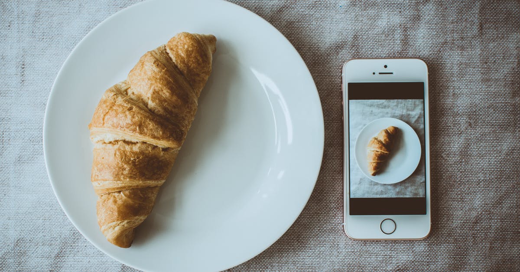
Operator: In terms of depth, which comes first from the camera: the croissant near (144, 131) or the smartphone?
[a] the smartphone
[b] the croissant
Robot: b
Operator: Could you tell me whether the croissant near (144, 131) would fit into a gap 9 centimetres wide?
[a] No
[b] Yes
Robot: b
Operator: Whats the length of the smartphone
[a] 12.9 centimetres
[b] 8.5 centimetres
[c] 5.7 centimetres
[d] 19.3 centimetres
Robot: a
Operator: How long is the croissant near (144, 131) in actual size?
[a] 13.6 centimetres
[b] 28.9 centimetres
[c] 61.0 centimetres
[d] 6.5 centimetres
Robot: a
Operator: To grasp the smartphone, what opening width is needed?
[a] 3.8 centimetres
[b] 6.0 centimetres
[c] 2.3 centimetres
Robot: b
